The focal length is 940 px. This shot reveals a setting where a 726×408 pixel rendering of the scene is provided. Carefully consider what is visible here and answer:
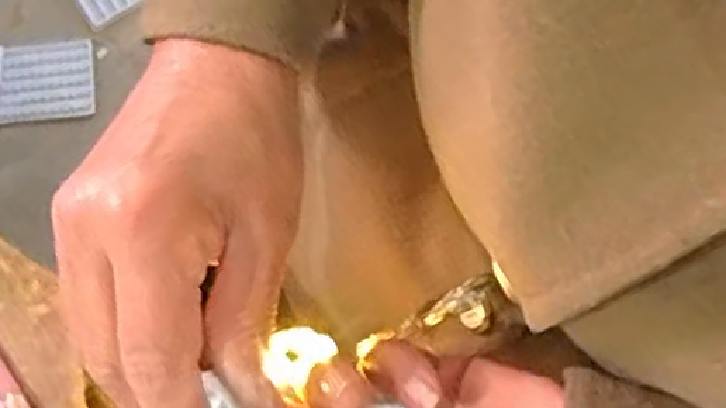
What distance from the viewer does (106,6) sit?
3.585ft

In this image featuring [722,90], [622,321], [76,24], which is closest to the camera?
[722,90]

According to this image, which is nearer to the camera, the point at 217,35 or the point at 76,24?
the point at 217,35

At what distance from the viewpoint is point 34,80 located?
3.498 feet

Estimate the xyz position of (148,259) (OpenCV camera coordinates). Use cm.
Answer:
(-5.8, 1.5, 25.2)

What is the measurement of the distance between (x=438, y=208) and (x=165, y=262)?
0.517ft

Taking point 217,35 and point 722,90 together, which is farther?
point 217,35

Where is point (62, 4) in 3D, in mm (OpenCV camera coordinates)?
(-366, -242, 1103)

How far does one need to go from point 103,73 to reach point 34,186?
16.2cm

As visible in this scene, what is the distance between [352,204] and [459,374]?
0.115 meters

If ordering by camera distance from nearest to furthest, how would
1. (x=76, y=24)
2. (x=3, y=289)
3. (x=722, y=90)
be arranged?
1. (x=722, y=90)
2. (x=3, y=289)
3. (x=76, y=24)

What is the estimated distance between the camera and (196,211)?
0.260 metres

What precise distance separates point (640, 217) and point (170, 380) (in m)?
0.130

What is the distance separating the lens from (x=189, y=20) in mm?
291

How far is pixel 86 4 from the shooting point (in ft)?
3.572

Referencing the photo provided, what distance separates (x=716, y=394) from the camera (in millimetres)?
251

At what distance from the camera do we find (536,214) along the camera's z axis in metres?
0.248

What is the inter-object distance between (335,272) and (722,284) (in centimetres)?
18.7

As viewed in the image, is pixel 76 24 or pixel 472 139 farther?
pixel 76 24

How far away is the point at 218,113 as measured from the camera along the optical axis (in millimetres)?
279

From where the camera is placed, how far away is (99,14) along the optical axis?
3.569 ft

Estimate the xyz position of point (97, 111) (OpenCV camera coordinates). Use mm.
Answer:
(-319, -111, 1101)
